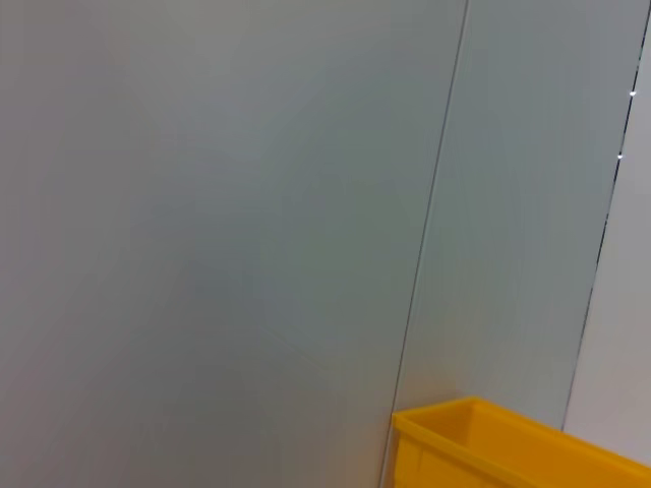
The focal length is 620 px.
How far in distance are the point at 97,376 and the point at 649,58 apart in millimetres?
793

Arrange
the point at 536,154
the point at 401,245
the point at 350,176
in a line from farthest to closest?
the point at 536,154 > the point at 401,245 > the point at 350,176

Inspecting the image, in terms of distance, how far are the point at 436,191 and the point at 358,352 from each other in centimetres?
16.1

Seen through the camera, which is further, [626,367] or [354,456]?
[626,367]

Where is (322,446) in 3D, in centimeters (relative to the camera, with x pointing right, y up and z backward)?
(0.4, -16.5, -51.2)

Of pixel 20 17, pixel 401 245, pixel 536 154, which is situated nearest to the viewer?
pixel 20 17

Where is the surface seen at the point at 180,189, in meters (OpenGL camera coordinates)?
(-0.085, 0.036, -0.382)

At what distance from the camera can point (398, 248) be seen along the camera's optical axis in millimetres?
534

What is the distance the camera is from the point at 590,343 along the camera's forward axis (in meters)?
0.857

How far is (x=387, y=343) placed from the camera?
0.547m

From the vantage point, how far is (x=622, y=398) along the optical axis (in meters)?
0.831

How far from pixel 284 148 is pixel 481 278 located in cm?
30.0

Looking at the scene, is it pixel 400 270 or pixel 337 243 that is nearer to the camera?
pixel 337 243

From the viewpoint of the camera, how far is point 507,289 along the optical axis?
68.0 centimetres

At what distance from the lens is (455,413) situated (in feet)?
2.020

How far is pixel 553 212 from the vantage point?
728mm

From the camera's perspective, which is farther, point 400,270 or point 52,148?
point 400,270

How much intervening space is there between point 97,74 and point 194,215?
100mm

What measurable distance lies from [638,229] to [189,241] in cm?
66.0

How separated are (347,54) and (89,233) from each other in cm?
22.7

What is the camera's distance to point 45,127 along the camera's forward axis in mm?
326

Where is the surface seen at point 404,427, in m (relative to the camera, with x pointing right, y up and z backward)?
(0.075, -0.159, -0.547)

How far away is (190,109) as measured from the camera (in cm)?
37.8
